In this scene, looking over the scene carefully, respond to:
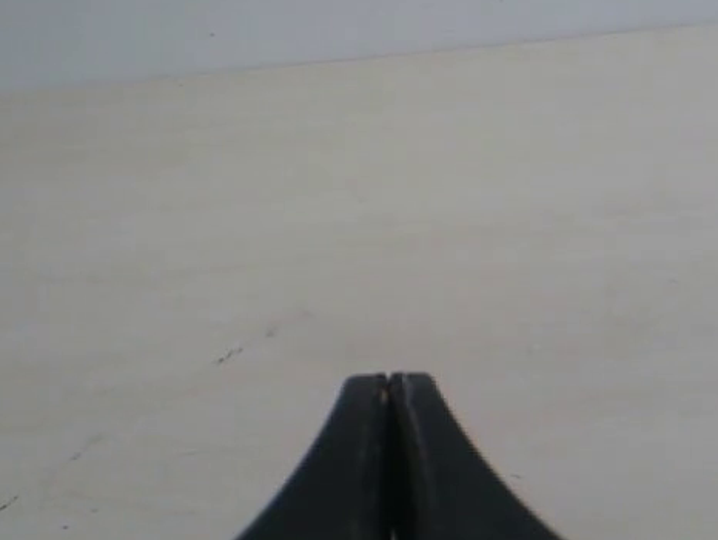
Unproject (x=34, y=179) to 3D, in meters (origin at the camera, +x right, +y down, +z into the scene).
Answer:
(-0.227, -0.064, 0.540)

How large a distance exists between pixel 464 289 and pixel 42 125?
380mm

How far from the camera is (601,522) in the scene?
0.305m

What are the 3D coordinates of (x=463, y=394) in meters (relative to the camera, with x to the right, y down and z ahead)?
(0.049, 0.058, 0.361)

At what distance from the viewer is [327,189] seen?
50.9 centimetres

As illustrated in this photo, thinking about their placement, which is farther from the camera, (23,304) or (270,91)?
(270,91)

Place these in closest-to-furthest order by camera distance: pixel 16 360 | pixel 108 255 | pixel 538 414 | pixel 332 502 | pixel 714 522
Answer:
pixel 332 502 → pixel 714 522 → pixel 538 414 → pixel 16 360 → pixel 108 255

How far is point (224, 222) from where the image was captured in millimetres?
484

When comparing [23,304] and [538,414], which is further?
[23,304]

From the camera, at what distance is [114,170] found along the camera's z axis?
21.37 inches

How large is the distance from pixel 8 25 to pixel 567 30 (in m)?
0.483

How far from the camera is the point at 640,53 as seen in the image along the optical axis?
656 millimetres

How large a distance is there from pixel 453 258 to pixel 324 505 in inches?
14.40

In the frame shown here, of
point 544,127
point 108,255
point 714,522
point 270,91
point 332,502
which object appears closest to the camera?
point 332,502

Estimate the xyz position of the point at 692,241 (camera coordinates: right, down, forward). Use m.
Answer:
(0.195, -0.017, 0.440)

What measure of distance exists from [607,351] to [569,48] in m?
0.388

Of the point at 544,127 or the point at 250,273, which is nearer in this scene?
the point at 250,273

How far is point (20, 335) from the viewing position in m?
0.413

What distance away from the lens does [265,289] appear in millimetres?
430

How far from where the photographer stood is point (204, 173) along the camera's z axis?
0.532 metres

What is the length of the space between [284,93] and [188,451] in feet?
1.190

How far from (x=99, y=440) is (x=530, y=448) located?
194 millimetres

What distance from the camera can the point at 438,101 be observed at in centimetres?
60.3
